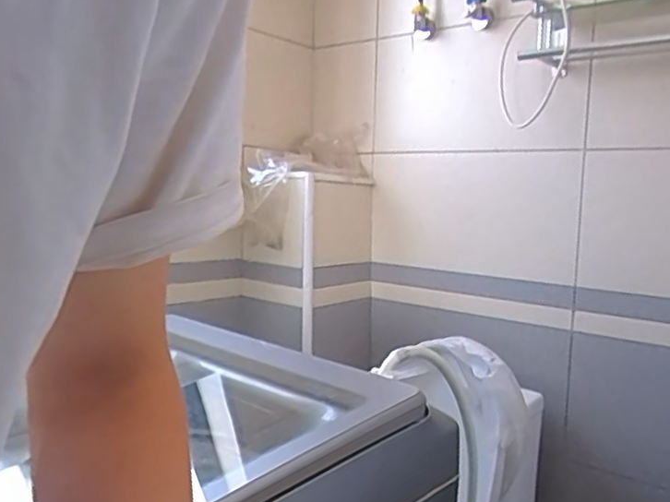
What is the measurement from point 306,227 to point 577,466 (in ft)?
2.783

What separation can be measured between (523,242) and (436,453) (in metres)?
0.802

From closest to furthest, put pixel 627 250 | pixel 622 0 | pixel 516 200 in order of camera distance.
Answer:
pixel 622 0 < pixel 627 250 < pixel 516 200

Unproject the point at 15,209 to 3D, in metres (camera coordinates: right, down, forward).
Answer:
(-0.100, -0.013, 0.210)

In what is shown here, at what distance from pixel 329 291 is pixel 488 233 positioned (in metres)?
0.475

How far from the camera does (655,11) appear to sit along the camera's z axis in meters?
1.136

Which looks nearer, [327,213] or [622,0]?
[622,0]

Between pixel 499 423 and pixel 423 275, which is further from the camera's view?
pixel 423 275

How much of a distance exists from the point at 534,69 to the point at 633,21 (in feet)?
0.693

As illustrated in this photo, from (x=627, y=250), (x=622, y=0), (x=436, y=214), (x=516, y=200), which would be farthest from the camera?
(x=436, y=214)

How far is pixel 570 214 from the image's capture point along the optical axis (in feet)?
4.232

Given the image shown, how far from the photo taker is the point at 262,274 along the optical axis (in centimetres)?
154.5

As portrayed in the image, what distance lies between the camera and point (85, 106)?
0.211 m

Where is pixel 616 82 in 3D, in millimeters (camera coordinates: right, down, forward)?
(591, -353, 1239)

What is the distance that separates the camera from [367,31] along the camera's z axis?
1676mm

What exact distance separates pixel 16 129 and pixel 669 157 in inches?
50.18

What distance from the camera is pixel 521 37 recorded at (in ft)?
4.175

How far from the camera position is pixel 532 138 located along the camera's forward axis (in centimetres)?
135.3

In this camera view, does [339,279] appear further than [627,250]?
Yes

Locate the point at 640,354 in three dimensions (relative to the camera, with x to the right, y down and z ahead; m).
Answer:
(0.655, 0.222, 1.240)

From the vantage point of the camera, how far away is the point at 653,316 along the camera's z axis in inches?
47.76

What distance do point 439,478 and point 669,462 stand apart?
82.2cm

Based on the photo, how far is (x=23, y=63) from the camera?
198 millimetres
